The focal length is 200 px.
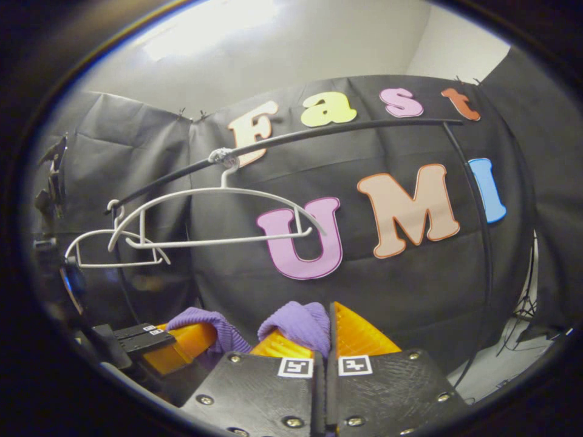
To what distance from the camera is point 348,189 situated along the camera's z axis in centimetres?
61.9

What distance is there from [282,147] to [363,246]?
0.524 m

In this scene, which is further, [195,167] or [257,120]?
[257,120]

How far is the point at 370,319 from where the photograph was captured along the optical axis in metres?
0.539

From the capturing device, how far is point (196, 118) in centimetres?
105.8

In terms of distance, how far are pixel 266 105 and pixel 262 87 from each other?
0.392 m

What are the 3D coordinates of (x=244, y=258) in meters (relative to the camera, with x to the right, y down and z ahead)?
(-0.175, 0.162, 0.685)

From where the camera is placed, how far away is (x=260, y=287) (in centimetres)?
64.9

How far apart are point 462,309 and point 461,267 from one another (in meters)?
0.202

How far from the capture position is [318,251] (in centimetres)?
62.6

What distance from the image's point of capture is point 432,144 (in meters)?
0.548

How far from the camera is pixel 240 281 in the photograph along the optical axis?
0.671 meters

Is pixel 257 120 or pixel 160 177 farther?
pixel 257 120

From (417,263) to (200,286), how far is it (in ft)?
2.745

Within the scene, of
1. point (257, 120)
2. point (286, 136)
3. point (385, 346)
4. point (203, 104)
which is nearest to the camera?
point (385, 346)

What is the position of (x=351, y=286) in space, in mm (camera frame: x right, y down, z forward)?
(192, 256, 580)

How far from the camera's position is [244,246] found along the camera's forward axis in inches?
27.29

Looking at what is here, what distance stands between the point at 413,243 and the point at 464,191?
0.312m

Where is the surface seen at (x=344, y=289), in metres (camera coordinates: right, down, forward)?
(0.169, 0.266, 0.586)

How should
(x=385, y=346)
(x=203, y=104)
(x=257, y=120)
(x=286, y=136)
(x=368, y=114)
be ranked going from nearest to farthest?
1. (x=385, y=346)
2. (x=286, y=136)
3. (x=368, y=114)
4. (x=257, y=120)
5. (x=203, y=104)

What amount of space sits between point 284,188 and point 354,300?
505 mm

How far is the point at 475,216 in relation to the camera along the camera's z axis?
0.466m

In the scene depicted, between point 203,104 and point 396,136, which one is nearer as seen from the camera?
point 396,136
